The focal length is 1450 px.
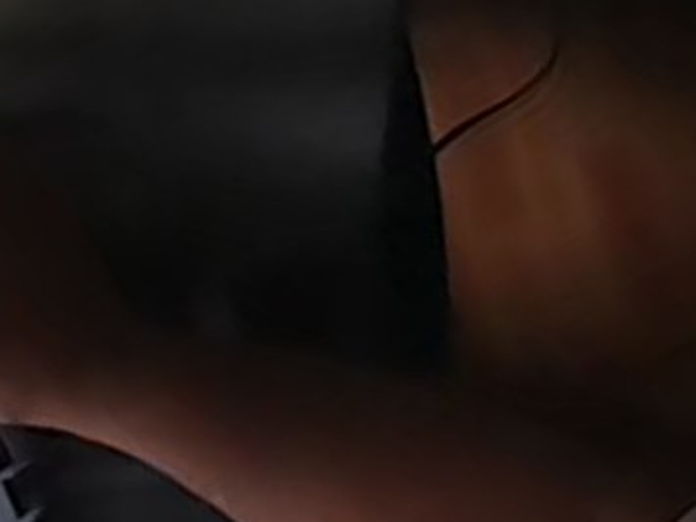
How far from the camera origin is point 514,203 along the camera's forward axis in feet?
5.250

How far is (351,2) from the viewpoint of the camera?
693 millimetres

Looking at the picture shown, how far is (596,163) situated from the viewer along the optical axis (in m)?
1.592

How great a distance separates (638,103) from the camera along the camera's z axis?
5.154ft

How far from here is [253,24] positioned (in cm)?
69.1

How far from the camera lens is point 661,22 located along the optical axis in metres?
1.567

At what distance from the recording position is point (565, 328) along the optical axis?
1620 mm

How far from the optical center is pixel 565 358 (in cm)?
162.0
